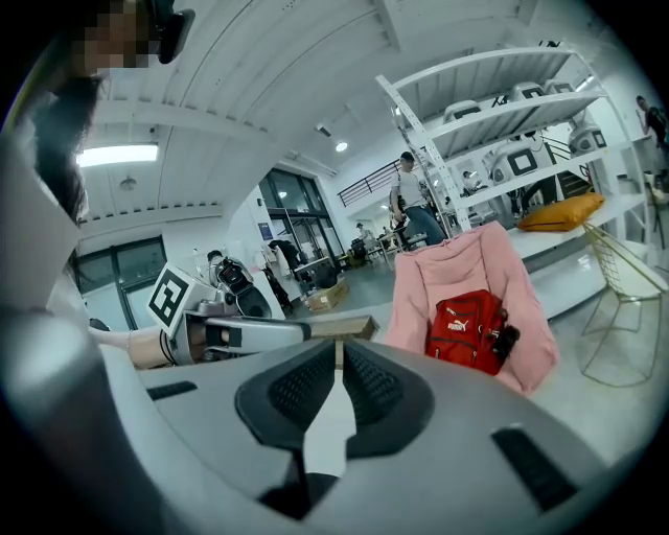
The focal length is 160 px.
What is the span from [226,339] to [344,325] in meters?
1.781

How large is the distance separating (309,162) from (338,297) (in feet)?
18.767

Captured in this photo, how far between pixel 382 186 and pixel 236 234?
18.091 feet

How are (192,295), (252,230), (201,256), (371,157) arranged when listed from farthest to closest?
(371,157)
(252,230)
(201,256)
(192,295)

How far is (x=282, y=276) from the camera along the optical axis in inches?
133.60

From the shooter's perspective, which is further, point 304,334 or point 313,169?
point 313,169

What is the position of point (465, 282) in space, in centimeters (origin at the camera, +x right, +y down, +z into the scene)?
(65.1, 9.8, 68.3)

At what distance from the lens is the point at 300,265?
11.798ft

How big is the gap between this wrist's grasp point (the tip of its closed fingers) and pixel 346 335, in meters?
1.627

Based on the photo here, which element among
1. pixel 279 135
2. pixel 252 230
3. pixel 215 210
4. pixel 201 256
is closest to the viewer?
pixel 279 135

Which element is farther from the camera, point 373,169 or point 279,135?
point 373,169

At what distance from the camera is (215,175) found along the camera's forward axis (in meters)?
1.829

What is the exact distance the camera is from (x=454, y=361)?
44.0cm

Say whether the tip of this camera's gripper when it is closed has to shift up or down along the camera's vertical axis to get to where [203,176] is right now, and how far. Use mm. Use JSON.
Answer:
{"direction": "up", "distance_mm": 1343}

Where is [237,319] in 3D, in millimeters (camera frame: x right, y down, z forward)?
(-106, 58, 143)

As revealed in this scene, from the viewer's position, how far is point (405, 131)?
1105 millimetres

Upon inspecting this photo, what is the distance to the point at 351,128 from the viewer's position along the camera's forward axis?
461.5cm

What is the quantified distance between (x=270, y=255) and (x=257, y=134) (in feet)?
7.415

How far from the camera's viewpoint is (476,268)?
2.116 ft

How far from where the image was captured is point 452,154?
98.9 centimetres

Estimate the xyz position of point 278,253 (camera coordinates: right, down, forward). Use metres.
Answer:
(-1.323, -0.225, 3.311)

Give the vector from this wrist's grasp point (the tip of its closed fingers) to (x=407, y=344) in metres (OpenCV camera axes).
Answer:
(0.287, 0.280, 0.474)

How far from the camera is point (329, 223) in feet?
21.508

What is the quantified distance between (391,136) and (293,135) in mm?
5485

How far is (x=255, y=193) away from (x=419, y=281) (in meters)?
4.282

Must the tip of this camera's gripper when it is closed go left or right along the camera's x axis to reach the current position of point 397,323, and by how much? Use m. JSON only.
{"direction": "right", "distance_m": 0.276}

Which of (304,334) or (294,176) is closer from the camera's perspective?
(304,334)
